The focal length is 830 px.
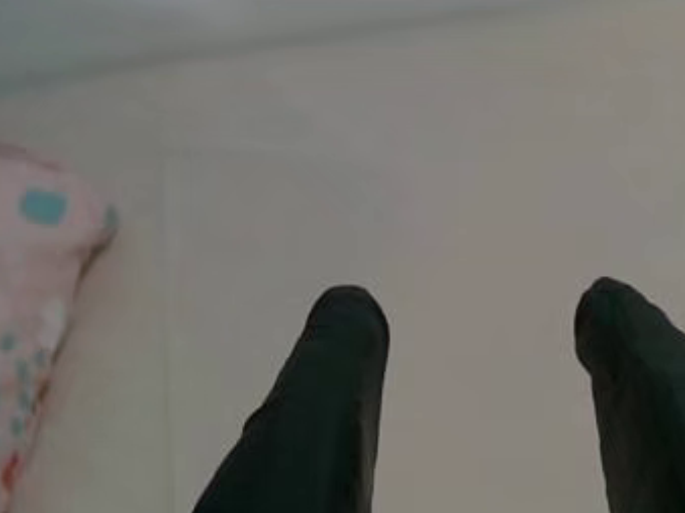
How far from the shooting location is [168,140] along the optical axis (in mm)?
838

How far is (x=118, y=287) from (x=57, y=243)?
0.199 ft

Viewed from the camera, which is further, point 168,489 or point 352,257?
point 352,257

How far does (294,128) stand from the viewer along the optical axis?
0.821 m

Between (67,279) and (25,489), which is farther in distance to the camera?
(67,279)

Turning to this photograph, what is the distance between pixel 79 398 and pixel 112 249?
0.533ft

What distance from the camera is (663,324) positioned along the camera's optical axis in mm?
87

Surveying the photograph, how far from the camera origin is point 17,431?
1.830ft

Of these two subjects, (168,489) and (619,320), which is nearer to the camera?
(619,320)

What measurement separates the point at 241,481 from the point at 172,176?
0.743 m

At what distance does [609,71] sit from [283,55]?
36.5 cm

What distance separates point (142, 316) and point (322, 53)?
1.354ft

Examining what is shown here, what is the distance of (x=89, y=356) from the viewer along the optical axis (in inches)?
24.98

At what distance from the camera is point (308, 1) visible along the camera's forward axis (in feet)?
3.119

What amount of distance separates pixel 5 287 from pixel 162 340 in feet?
0.375

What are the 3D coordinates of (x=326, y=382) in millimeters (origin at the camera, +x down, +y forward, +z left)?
(12, 82, 1)

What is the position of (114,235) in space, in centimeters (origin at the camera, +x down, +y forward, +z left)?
(-2.0, 74.2, 19.8)

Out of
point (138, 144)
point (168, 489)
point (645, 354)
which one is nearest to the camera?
point (645, 354)

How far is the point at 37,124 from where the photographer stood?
0.901 metres

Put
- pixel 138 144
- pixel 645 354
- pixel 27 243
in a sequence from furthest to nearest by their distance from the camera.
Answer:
pixel 138 144, pixel 27 243, pixel 645 354

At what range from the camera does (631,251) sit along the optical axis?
0.617 m

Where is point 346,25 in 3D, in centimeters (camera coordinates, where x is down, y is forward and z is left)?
(-27.7, 97.3, -0.4)

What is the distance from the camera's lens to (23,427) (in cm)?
56.7
